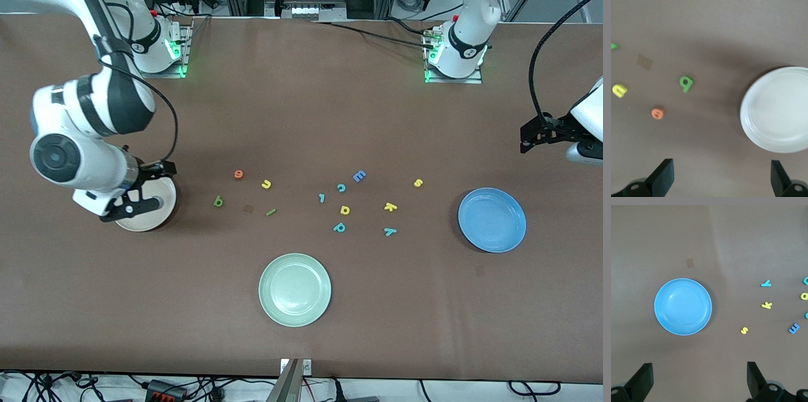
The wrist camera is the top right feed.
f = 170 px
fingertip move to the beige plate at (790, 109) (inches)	right 5 / up 1 / forward 8
